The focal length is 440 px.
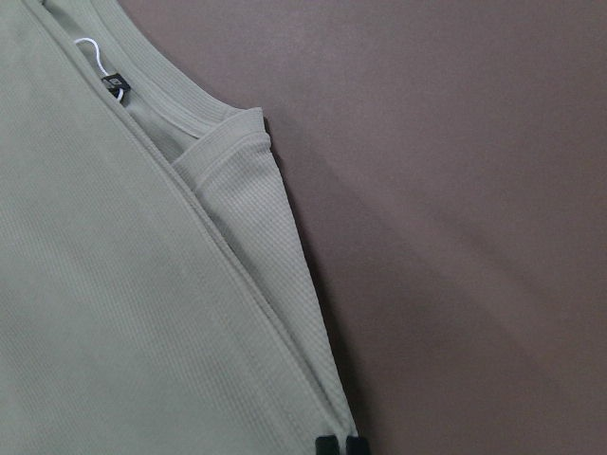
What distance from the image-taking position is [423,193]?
8.37 inches

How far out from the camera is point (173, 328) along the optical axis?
21.4cm

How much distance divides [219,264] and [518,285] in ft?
0.454

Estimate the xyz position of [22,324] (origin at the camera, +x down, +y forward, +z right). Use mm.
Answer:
(56, 246, -159)

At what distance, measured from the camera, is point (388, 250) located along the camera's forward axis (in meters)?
0.213

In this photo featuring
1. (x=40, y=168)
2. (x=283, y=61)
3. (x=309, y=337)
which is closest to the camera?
(x=309, y=337)

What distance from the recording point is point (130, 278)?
0.230 metres

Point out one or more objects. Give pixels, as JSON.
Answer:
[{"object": "white string", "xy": [98, 57]}]

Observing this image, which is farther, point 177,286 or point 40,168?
point 40,168

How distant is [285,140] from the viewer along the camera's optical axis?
23.5 centimetres

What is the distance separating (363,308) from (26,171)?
22.2 centimetres

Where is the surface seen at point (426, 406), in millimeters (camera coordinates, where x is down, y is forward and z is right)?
(82, 198, 55)

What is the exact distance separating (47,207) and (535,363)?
10.68 inches

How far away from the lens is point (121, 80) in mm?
266

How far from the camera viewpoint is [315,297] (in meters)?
0.197

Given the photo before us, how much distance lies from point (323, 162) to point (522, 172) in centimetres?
9.4

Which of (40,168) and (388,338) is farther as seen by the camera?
(40,168)

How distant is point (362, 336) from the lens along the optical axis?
210 mm
